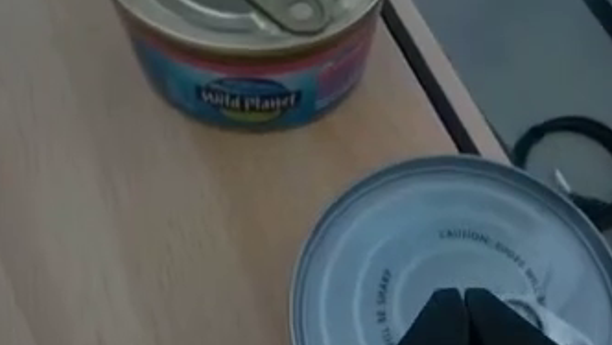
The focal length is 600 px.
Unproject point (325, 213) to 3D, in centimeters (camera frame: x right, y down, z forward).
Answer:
(0.5, 1.0, 14.9)

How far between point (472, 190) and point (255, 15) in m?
0.078

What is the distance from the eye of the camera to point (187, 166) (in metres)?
0.195

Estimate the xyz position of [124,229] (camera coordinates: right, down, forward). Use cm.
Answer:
(-5.2, 1.7, 18.4)

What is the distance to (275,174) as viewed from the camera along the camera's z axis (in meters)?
0.194

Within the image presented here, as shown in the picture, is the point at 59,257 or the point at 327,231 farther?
the point at 59,257

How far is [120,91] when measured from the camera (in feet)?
0.690

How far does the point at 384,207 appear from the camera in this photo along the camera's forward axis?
0.504 ft

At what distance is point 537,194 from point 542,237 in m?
0.012

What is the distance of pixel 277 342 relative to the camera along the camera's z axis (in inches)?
6.63

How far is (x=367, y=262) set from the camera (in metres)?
0.147

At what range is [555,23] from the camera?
1.390 metres

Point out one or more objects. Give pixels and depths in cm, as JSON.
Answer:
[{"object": "shelf", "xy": [10, 285], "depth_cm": 17.7}, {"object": "silver can", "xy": [428, 237], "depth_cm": 15.1}]

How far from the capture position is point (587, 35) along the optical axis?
4.502 feet

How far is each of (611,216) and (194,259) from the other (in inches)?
45.03

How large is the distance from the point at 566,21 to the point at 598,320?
1.432 metres

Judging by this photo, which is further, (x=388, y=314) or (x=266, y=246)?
(x=266, y=246)

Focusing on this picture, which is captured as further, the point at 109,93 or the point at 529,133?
the point at 529,133
